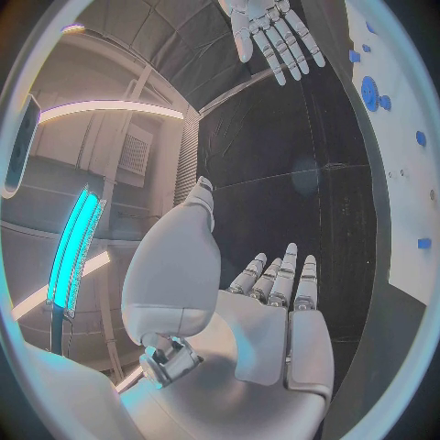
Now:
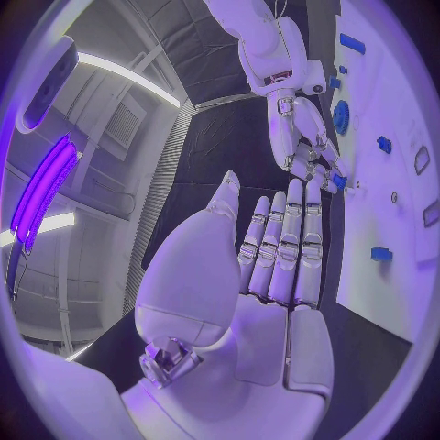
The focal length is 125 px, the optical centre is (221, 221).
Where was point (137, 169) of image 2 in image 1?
[158, 190]
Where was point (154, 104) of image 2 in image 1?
[158, 124]
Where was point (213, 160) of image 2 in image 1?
[232, 160]
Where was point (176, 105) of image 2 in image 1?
[179, 117]
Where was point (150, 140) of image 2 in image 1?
[164, 159]
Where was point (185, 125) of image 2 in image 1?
[194, 133]
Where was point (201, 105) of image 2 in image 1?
[205, 109]
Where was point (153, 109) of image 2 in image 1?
[158, 129]
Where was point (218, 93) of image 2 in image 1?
[219, 91]
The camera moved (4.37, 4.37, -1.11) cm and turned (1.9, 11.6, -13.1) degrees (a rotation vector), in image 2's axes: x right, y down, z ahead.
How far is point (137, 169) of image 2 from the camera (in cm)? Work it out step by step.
Match in image 1: (158, 190)
Lens distortion: too large to triangulate
Estimated depth ≈ 148.9 cm
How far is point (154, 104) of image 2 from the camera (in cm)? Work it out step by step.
Match in image 1: (158, 124)
Lens distortion: too large to triangulate
Estimated depth ≈ 163.0 cm
